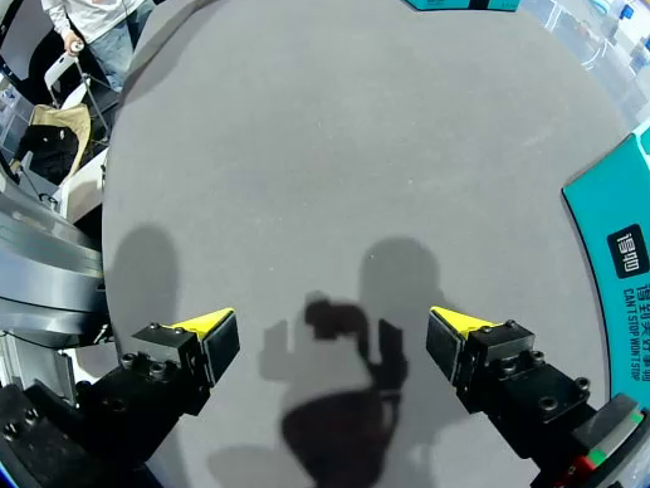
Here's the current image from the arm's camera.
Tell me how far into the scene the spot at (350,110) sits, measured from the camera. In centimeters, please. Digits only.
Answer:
28.9
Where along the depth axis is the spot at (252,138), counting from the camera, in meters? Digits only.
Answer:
0.296
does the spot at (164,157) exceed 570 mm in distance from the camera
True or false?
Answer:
false
